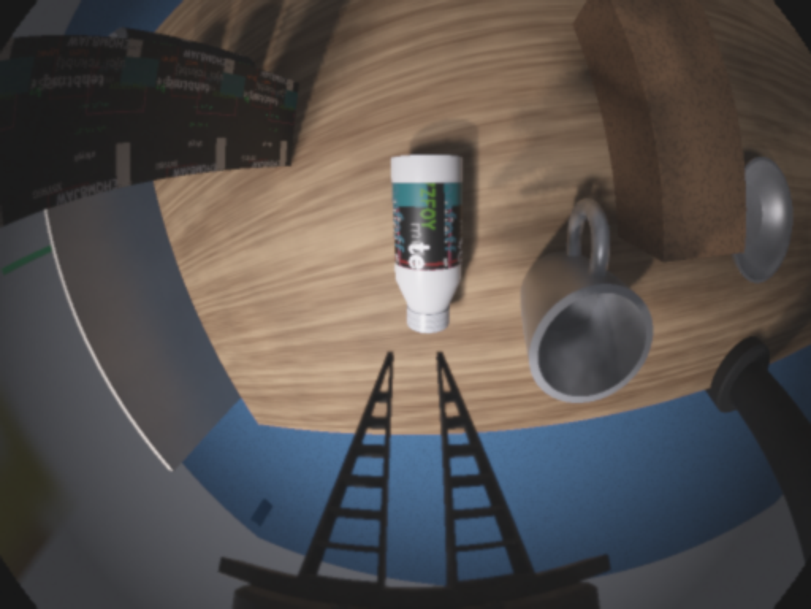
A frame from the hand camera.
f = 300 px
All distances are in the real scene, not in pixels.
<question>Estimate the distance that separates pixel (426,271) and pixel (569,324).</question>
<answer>5 inches.</answer>
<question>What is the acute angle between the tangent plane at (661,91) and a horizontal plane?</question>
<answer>0 deg.</answer>
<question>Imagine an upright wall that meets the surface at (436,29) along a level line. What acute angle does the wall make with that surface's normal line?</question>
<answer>0 deg.</answer>
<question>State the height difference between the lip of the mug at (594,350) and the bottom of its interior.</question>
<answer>3 inches.</answer>
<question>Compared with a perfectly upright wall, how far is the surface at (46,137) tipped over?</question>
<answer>0 deg.</answer>
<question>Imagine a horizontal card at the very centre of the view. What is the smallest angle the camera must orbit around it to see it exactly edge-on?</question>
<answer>62 deg.</answer>
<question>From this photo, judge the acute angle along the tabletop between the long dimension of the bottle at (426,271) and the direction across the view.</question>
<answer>88 deg.</answer>
